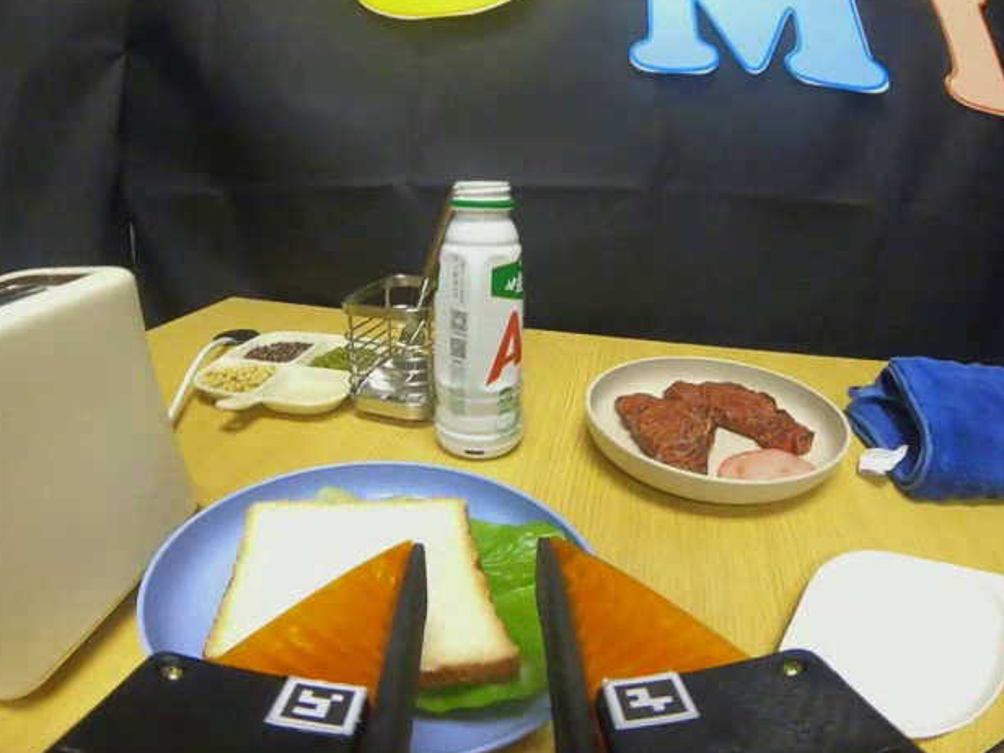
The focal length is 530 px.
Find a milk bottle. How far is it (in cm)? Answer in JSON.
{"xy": [479, 318], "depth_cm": 33.0}
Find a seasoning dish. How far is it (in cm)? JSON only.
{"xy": [276, 370], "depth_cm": 45.6}
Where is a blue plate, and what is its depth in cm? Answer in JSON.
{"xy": [184, 592], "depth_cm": 18.5}
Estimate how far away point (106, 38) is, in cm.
60.8
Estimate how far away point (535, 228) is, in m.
0.65
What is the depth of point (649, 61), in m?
0.56
